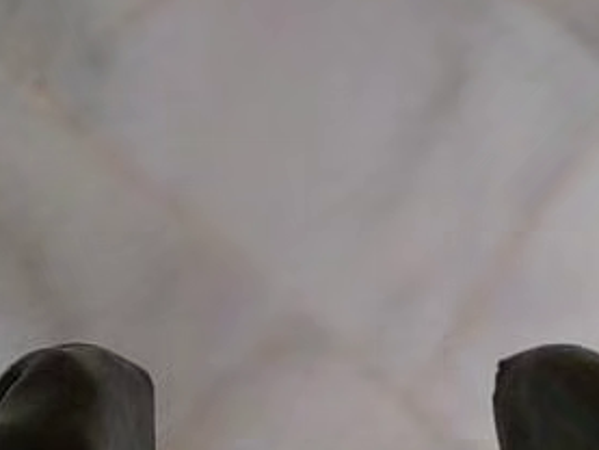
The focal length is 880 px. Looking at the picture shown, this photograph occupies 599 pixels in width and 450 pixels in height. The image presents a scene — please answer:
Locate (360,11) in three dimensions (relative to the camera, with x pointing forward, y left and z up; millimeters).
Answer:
(682, -44, 160)

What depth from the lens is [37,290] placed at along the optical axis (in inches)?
25.86

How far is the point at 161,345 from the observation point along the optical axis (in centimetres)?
64.6

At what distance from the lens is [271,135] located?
0.669 metres

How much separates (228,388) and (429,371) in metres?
0.148

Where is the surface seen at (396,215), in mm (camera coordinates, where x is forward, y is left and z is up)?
(655, -71, 7)

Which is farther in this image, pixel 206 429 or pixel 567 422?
pixel 206 429

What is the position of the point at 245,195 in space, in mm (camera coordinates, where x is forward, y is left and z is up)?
(662, 42, 22)

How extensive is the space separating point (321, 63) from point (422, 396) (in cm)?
26.0

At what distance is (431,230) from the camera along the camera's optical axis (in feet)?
2.142

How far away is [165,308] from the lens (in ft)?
2.133

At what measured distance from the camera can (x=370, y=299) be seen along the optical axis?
64.6 cm

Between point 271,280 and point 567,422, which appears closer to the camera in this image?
point 567,422

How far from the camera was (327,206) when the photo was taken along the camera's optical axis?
0.658 meters

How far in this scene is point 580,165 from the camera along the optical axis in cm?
65.8

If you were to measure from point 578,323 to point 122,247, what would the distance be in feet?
1.125

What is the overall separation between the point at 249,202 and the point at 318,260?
2.67 inches

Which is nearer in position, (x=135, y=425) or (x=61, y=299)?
(x=135, y=425)

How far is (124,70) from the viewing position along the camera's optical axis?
0.682 m

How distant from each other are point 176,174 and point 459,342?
0.246 meters

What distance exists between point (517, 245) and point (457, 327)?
76 millimetres
